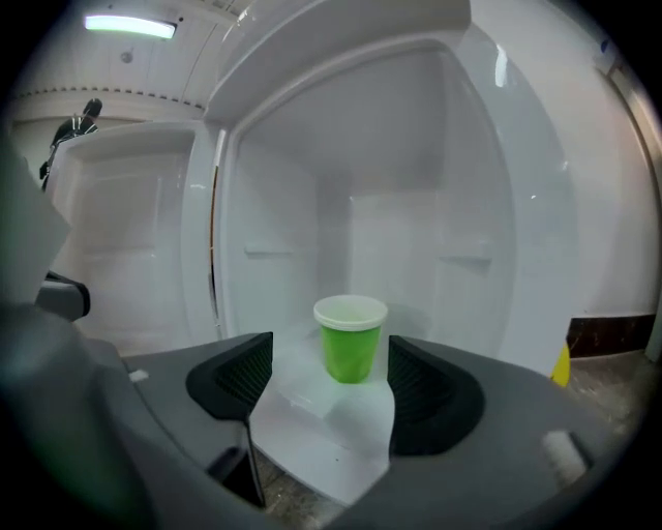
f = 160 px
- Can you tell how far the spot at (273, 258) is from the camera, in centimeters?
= 21.6
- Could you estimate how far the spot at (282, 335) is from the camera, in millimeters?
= 229
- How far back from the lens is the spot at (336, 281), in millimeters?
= 270
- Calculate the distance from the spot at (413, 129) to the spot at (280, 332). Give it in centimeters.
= 33.3
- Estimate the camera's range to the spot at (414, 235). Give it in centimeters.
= 20.6
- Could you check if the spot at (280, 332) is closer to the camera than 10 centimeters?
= no
